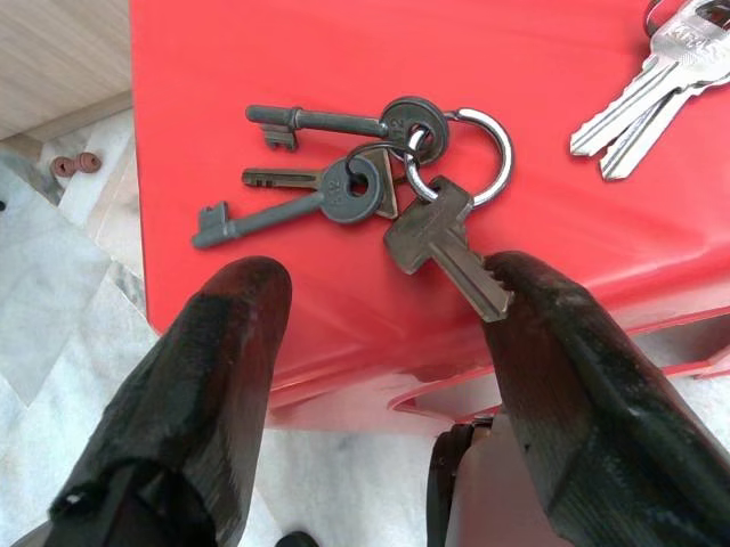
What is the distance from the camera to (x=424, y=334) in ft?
0.39

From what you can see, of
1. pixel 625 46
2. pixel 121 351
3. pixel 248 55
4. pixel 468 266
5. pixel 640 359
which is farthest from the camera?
pixel 121 351

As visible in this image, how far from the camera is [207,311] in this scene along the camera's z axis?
0.07 metres

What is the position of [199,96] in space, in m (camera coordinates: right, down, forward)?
(-0.057, -0.059, 0.160)

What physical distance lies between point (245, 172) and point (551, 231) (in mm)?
89

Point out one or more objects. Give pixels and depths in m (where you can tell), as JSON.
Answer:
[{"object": "metal ring", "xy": [479, 154]}, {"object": "keys", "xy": [376, 188], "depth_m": 0.121}]

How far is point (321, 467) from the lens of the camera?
1.904 feet

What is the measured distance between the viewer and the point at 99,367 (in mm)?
778

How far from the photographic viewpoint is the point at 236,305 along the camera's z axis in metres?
0.07

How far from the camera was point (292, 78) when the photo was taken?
0.474 feet

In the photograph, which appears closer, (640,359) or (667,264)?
(640,359)

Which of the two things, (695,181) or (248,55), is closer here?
(695,181)

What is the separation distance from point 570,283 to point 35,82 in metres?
0.93

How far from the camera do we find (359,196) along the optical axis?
0.12 metres

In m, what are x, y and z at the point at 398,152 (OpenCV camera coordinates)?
(0.009, -0.030, 0.122)

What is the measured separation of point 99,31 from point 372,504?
0.72 m

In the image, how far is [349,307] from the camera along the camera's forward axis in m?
0.13

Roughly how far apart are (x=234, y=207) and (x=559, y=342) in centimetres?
10.6
